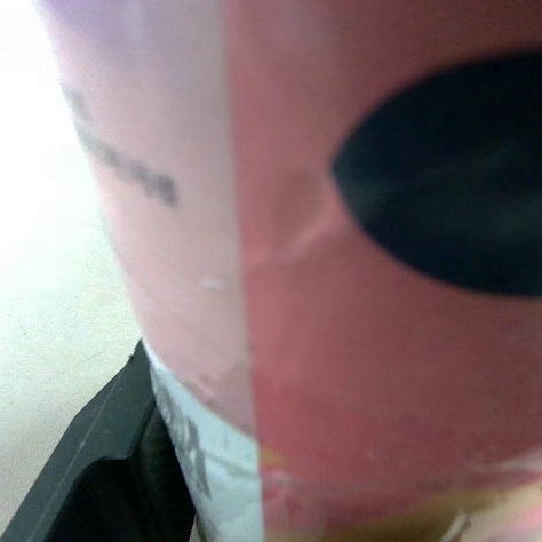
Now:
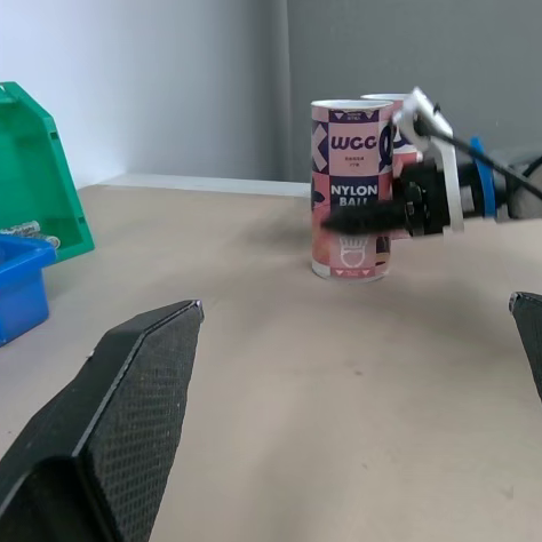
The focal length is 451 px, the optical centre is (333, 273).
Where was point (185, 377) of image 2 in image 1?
on the gripper
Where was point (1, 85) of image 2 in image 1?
out of view
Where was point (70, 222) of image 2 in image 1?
out of view
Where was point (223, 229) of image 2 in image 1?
out of view
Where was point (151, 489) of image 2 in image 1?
on the gripper
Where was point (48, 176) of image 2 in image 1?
out of view
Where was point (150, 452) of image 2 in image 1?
on the gripper
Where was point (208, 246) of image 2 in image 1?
out of view
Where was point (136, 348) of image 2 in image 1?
on the gripper
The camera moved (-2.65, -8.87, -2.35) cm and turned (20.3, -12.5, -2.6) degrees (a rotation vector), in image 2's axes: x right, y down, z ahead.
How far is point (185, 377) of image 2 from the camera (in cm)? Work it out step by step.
Same point in image 1: it moves with the camera, so can't triangulate
Depth by eye ~ 9.2 cm
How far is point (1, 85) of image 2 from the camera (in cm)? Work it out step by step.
Same point in image 1: out of view, so can't triangulate
Depth by eye ~ 44.3 cm
